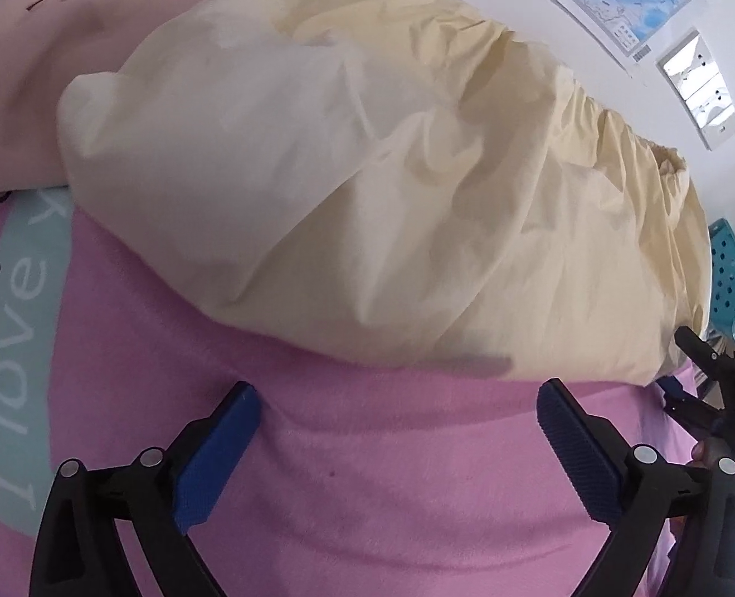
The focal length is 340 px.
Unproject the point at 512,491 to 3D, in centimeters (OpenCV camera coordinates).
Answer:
(7.2, 9.9, 14.3)

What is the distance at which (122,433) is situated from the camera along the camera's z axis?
0.305 feet

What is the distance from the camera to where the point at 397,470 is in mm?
125

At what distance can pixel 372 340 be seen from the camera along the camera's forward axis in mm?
97

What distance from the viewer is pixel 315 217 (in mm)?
86

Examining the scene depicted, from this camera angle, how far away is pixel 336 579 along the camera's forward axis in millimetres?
103

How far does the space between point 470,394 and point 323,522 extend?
3.38 inches

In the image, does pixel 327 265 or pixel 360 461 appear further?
pixel 360 461

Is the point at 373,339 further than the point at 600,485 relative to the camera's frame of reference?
Yes

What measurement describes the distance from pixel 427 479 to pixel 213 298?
0.11 m

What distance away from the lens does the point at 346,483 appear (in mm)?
116

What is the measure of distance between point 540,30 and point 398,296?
0.992 feet

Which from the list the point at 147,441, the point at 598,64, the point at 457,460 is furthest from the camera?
the point at 598,64

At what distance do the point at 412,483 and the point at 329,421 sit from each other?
0.04 m

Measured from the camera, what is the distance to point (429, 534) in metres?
0.12

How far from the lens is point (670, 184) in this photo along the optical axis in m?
0.22

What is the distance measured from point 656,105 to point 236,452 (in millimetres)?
544

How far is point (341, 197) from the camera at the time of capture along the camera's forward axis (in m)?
0.09

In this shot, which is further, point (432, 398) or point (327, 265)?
point (432, 398)

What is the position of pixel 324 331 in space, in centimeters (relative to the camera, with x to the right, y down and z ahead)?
(-1.2, 0.9, 9.6)

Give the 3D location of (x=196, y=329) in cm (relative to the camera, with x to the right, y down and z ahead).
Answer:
(-6.2, 1.1, 11.2)

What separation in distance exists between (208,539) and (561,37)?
42.4 cm

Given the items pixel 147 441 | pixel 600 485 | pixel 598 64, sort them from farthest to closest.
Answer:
pixel 598 64 → pixel 147 441 → pixel 600 485
